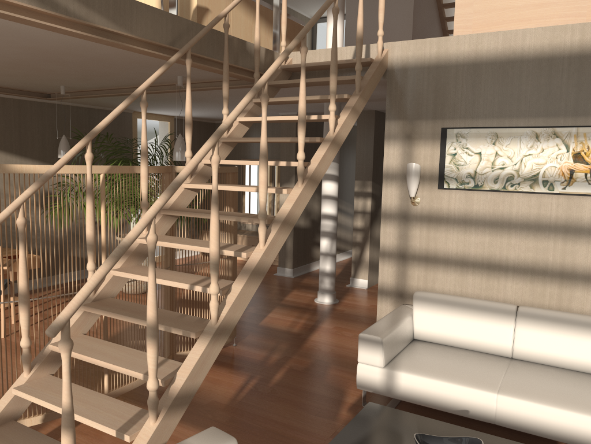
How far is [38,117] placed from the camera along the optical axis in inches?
254

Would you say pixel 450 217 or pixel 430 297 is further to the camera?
pixel 450 217

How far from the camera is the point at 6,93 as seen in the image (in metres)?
5.96

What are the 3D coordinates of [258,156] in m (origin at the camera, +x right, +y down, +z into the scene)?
(-0.66, -1.15, 9.01)

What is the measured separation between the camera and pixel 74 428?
1885 mm

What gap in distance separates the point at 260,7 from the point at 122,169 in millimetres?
3708

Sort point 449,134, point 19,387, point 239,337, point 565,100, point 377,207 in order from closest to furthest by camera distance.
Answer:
point 19,387 → point 565,100 → point 449,134 → point 239,337 → point 377,207

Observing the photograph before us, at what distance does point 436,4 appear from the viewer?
28.7 feet

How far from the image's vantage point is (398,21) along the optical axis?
7860mm

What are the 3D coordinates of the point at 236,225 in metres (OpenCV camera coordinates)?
(-0.52, 0.03, 4.58)

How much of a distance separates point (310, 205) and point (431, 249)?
12.6 ft

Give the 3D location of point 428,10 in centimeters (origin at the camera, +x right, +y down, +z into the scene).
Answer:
(218, -345, 838)

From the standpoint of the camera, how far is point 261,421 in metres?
3.35

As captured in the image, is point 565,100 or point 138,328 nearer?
point 565,100

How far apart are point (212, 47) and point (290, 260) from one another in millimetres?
4155

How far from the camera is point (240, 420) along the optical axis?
132 inches

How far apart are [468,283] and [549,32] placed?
6.38 ft

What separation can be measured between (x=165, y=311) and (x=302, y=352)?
2024 millimetres

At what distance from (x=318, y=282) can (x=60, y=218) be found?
3.53 meters

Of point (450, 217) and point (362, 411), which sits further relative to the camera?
point (450, 217)

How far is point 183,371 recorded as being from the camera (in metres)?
2.42

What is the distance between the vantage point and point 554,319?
340 centimetres

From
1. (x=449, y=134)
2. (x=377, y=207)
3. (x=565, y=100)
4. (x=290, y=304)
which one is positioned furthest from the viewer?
(x=377, y=207)
